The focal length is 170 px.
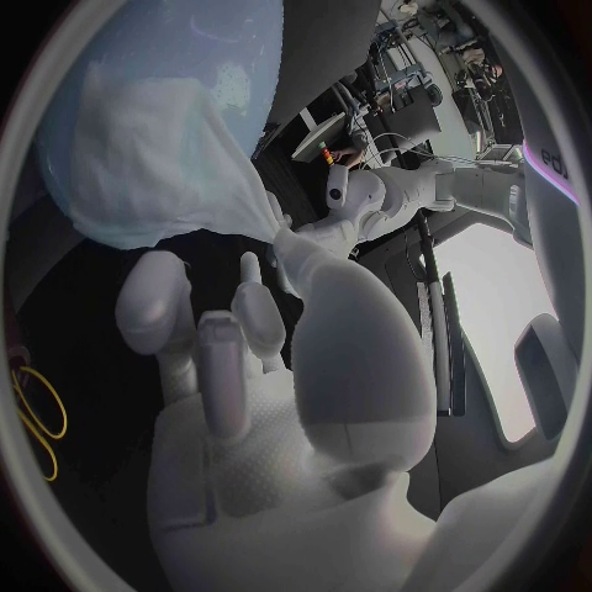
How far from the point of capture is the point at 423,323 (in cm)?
44.1

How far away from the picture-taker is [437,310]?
421 mm

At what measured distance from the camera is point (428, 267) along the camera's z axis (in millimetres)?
484

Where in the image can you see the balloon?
(160, 63)

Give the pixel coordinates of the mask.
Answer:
(172, 173)

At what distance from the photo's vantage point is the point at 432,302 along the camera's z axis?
17.47 inches

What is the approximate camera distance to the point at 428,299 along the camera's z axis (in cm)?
46.0
